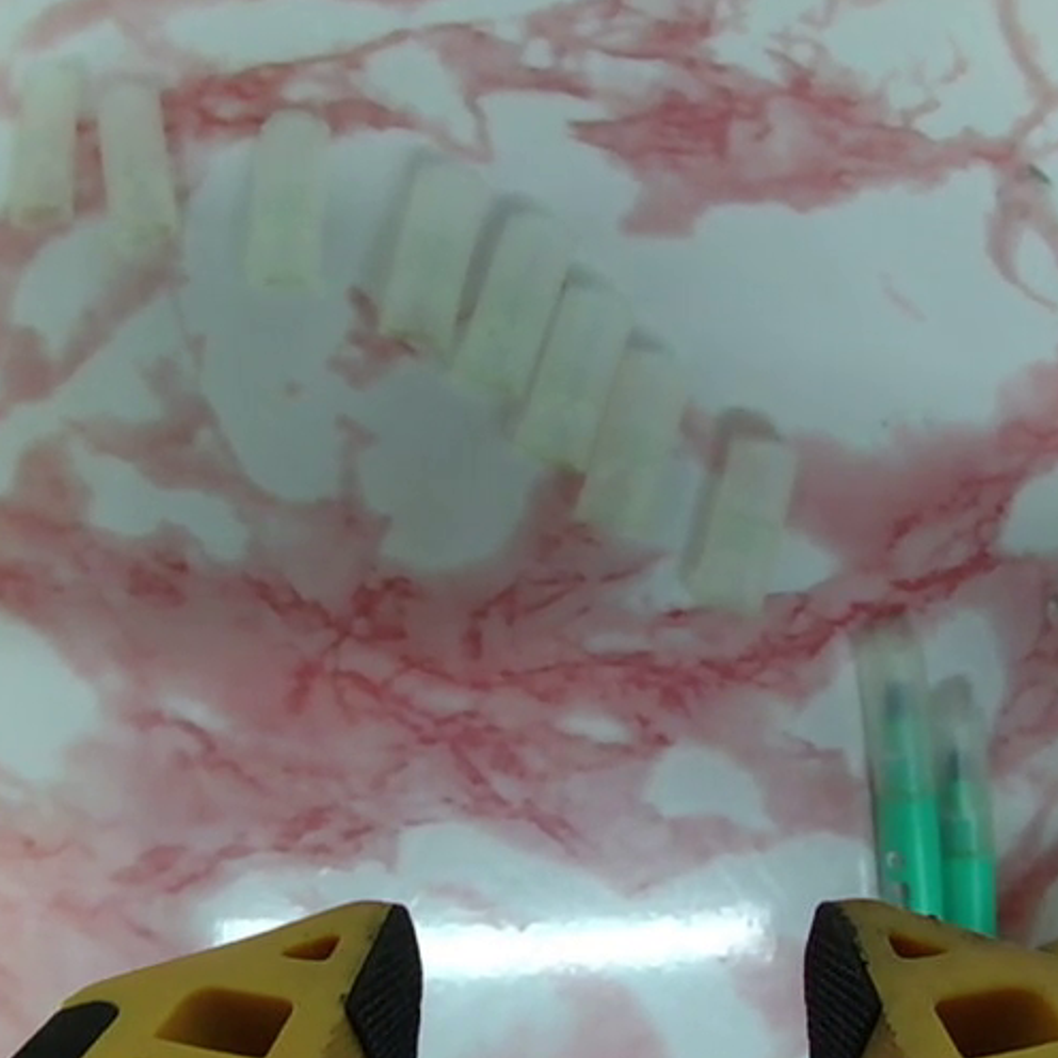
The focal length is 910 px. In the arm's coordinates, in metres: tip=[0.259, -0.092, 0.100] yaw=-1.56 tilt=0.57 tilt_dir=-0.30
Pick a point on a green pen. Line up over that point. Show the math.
Green pen: at (956, 719)
Going straight down, the gripper lands at: (532, 760)
Gap right in the image ≈ 0.103 m
Gap up in the image ≈ 0.003 m
Image right, in the arm's axes = (cos(yaw), sin(yaw)) = (cos(-1.56), sin(-1.56)) = (0.011, -1.000)
Image up, in the arm's axes = (-sin(yaw), cos(yaw)) = (1.000, 0.011)
Move = gap right · image right + gap up · image up = 0.103 · (0.011, -1.000) + 0.003 · (1.000, 0.011) = (0.004, -0.103) m
New position = tip + move = (0.259, -0.092) + (0.004, -0.103) = (0.263, -0.195) m
Distance to move = √(0.004² + (-0.103)²) = 0.103 m
Lined up already (within 0.02 m)? 0.103 ≥ 0.02, so no
